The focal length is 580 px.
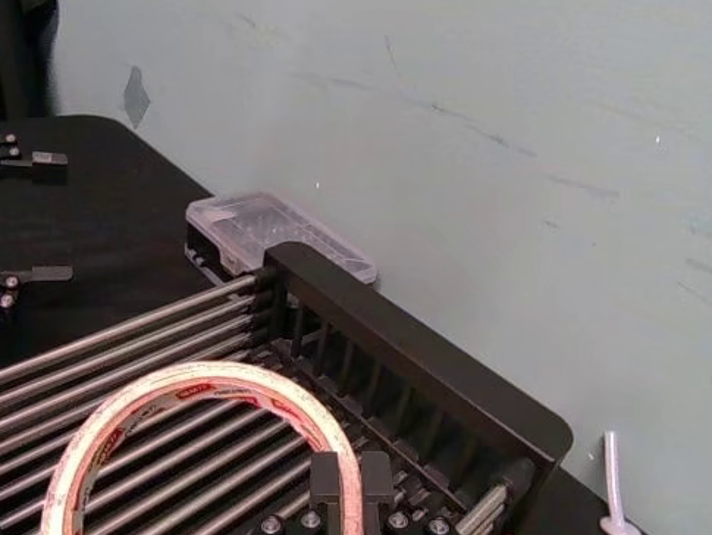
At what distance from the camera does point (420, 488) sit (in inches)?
13.14

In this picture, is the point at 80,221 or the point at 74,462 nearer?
the point at 74,462

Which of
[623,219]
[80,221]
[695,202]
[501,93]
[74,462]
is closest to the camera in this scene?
[74,462]

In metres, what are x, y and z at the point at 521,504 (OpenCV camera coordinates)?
(0.080, 0.114, 0.277)

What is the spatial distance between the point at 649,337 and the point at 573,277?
0.05 m

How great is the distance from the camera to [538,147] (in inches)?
13.43

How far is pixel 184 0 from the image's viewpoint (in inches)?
22.87

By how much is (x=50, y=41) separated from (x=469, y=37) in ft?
2.58

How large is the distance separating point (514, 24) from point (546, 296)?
160 mm

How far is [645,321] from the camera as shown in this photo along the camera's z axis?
32.1 centimetres

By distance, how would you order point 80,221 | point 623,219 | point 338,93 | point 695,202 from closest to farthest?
1. point 695,202
2. point 623,219
3. point 338,93
4. point 80,221

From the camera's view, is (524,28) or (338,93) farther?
(338,93)

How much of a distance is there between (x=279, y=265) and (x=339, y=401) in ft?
0.31

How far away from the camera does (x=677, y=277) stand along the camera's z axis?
303 mm

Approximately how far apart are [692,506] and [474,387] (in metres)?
0.15

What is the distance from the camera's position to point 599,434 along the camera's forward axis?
1.178ft

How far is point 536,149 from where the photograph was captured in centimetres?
34.2

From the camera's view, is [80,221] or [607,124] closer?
[607,124]

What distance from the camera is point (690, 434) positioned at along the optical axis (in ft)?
1.04

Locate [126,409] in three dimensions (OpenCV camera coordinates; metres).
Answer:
(-0.073, 0.045, 0.179)

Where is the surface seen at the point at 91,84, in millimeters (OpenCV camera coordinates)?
(-375, -259, 810)

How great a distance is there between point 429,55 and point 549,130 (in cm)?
9.8

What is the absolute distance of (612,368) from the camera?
1.122 ft
